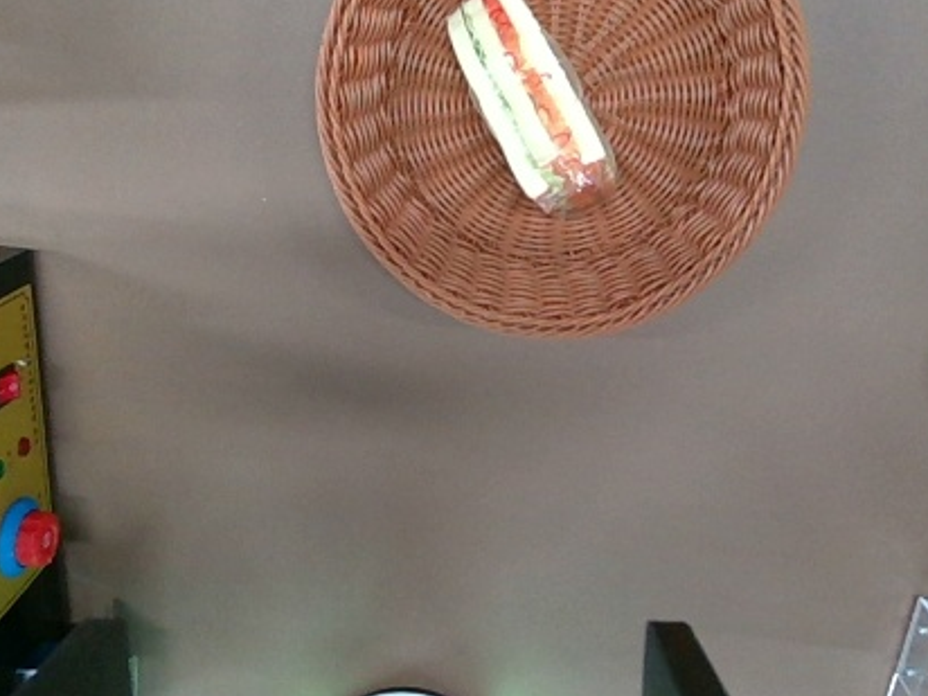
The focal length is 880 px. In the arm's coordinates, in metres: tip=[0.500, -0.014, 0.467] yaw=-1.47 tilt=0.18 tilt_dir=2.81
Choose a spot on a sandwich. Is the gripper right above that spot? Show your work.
Sandwich: at (525, 97)
Going straight down, the gripper lands at: (486, 214)
Gap right in the picture ≈ 0.025 m
Gap up in the picture ≈ 0.081 m
Picture right, in the arm's axes = (cos(yaw), sin(yaw)) = (cos(-1.47), sin(-1.47)) = (0.101, -0.995)
Picture up, in the arm's axes = (-sin(yaw), cos(yaw)) = (0.995, 0.101)
Move = gap right × picture right + gap up × picture up = 0.025 × (0.101, -0.995) + 0.081 × (0.995, 0.101) = (0.083, -0.017) m
Goal = tip + move = (0.500, -0.014) + (0.083, -0.017) = (0.583, -0.031) m
Distance to move = √(0.083² + (-0.017)²) = 0.085 m
Lined up (within 0.02 m)? 0.085 ≥ 0.02, so no
